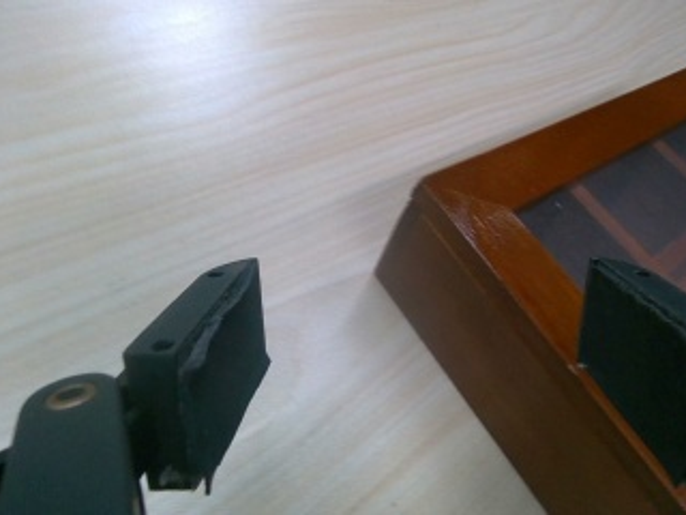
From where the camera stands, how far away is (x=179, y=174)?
20.5 centimetres

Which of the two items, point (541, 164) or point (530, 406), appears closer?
point (530, 406)

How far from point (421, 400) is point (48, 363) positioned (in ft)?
0.416

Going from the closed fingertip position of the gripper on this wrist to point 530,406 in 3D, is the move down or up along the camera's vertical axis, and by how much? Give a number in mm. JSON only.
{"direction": "down", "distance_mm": 41}

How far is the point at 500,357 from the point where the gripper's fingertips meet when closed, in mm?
57

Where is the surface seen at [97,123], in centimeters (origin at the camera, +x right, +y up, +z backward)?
(-10.7, 5.9, -21.1)

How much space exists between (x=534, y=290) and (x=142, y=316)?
13.3 cm

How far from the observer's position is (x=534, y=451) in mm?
153

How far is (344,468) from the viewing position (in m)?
0.156

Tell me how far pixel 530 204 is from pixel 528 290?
3.9 centimetres

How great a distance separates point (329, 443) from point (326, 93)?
0.176 metres

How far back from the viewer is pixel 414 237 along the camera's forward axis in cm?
16.6

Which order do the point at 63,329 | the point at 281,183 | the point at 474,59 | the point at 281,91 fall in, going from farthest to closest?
the point at 474,59 > the point at 281,91 > the point at 281,183 > the point at 63,329

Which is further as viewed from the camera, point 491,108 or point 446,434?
point 491,108

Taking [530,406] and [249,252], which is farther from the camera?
[249,252]

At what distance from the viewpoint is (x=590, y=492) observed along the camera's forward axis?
0.138 m

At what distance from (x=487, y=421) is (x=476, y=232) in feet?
0.240

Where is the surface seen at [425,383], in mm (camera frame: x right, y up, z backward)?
(32, -48, -177)

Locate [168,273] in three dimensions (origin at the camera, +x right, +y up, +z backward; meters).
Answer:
(-0.065, -0.006, -0.181)

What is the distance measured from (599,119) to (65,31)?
0.253 metres

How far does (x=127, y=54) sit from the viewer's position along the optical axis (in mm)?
236

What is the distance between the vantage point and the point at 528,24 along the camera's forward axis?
33.3 centimetres

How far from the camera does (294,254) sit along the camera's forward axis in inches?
7.69

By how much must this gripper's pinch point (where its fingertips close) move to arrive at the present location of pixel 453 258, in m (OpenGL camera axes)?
(0.019, 0.007, -0.040)

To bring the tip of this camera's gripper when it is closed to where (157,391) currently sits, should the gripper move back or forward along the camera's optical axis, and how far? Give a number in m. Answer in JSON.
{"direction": "back", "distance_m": 0.045}

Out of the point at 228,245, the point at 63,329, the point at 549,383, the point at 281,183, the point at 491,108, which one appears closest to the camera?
the point at 549,383

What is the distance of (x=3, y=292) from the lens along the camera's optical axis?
16.6 cm
